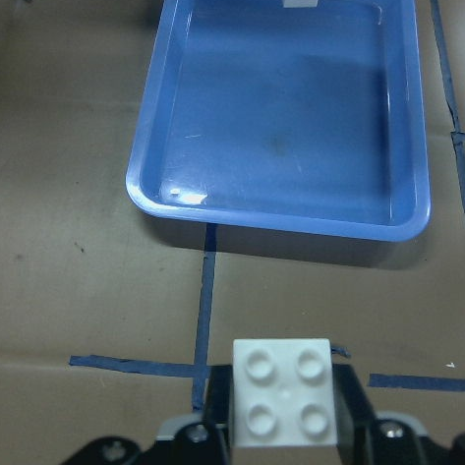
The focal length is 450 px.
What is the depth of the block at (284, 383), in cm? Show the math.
Real size ≈ 3.1 cm
Edges: (284, 339), (284, 445)
Size in the image = 445 − 339 = 106 px
Distance from the camera = focal length × real size ÷ size in the image = 450 × 3.1 ÷ 106 = 13.2 cm
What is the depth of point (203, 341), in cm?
36.6
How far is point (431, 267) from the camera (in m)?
0.403
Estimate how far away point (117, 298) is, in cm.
37.7
